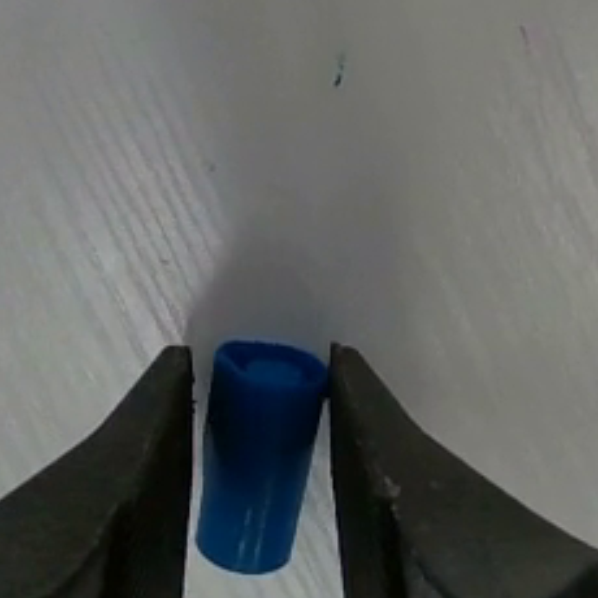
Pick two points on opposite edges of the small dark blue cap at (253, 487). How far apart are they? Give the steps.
Real size ≈ 3.3 cm
Opposite edges: (242, 570), (274, 343)
Apparent size = √((274 − 242)² + (570 − 343)²) = 229 px
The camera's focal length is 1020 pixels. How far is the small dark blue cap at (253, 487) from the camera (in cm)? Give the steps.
Depth = focal length × real size ÷ apparent size = 1020 × 3.3 ÷ 229 = 14.7 cm
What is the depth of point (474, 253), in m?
0.14
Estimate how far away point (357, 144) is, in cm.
14.3
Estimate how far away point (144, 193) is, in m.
0.15
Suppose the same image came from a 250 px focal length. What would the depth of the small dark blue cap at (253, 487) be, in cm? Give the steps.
Depth = focal length × real size ÷ apparent size = 250 × 3.3 ÷ 229 = 3.6 cm
